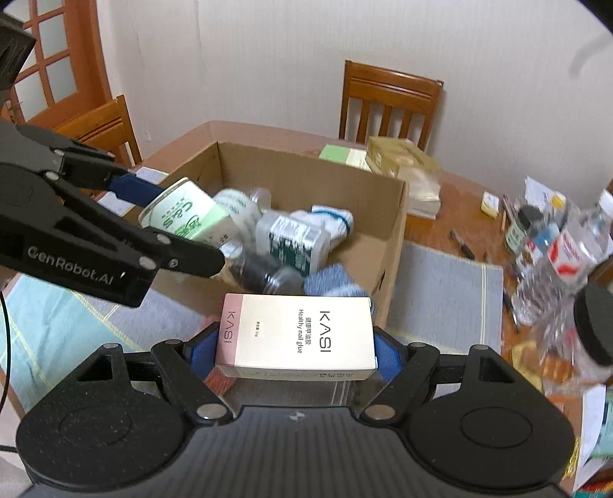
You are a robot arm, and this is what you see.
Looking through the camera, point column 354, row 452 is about 0.044 meters away.
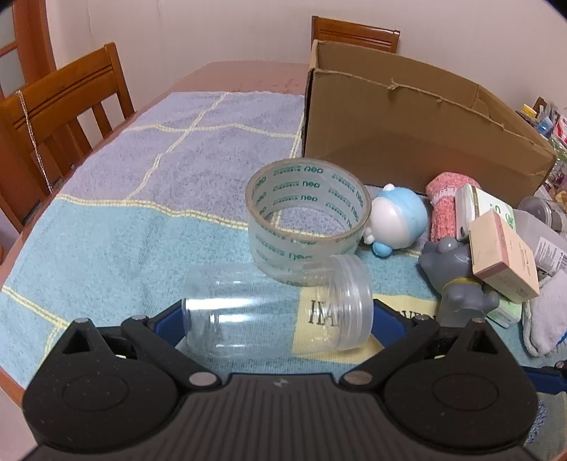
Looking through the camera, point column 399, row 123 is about 0.185 meters away.
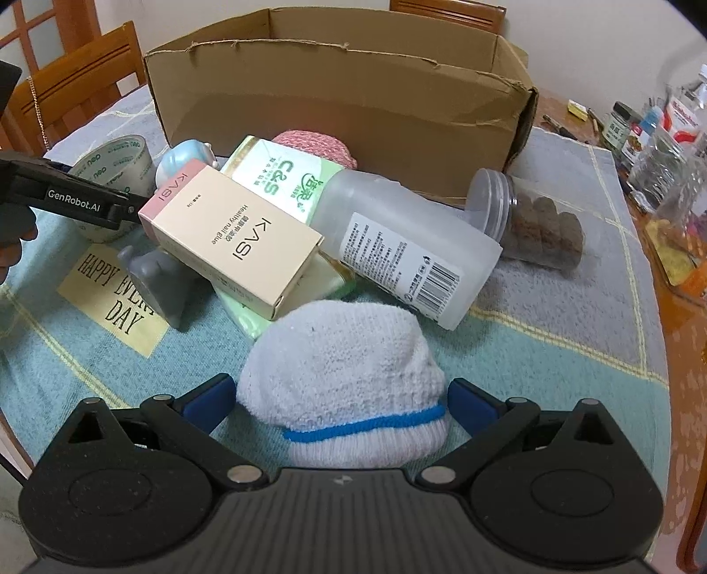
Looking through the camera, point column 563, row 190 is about 0.248 meters away.
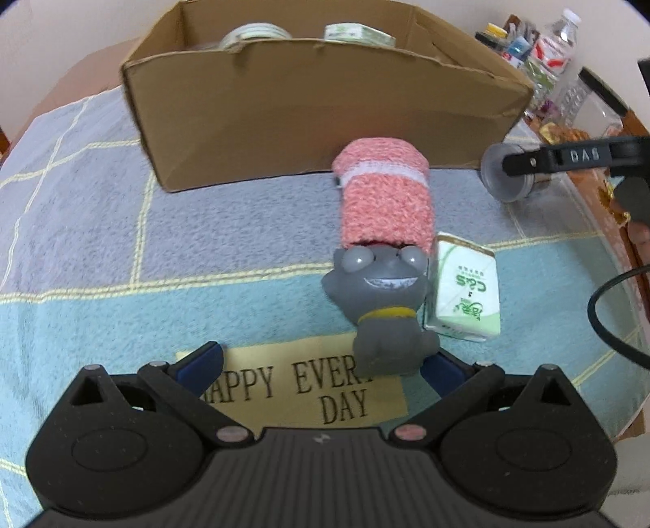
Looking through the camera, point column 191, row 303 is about 0.160 meters away.
